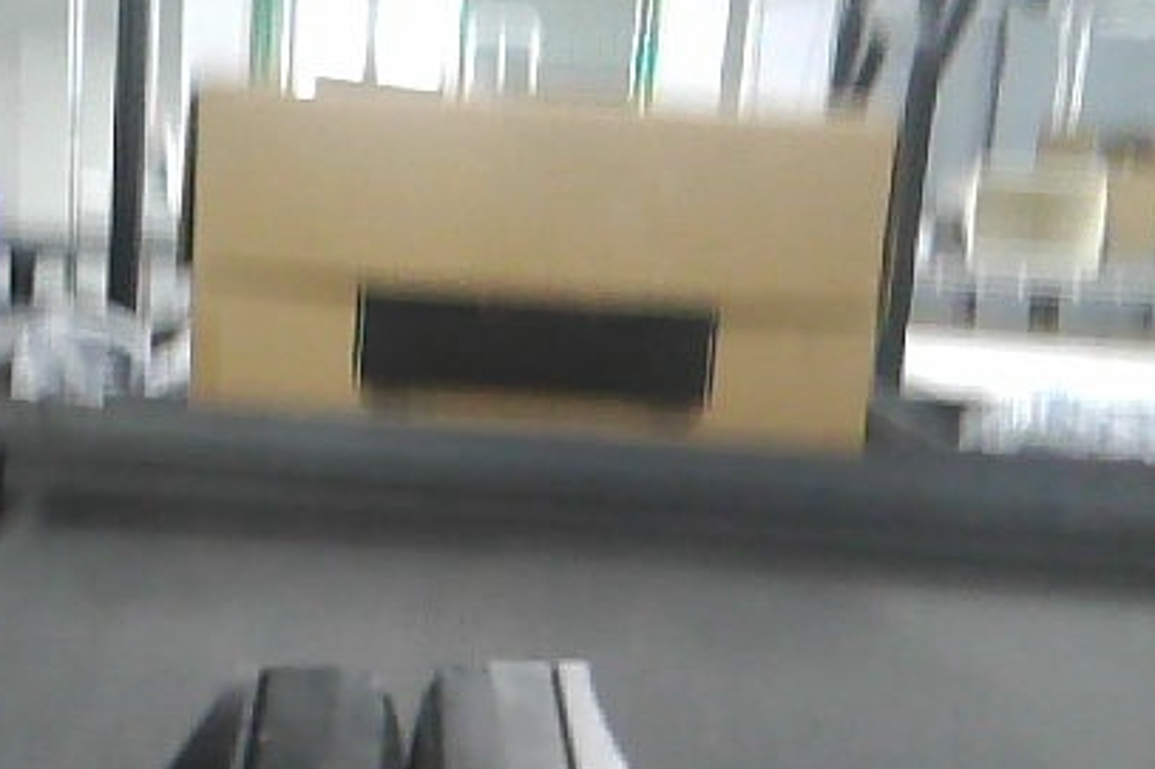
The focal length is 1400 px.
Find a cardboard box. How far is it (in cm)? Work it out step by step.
Location: (341, 205)
Endpoints: (530, 423), (546, 108)
Span in pixels = √((546 − 530)² + (423 − 108)²) = 315 px
Physical span ≈ 20.7 cm
Depth = focal length × physical span ÷ span in pixels = 1400 × 20.7 ÷ 315 = 92.0 cm
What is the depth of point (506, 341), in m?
0.927
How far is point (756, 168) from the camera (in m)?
0.909
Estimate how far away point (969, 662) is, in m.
0.753
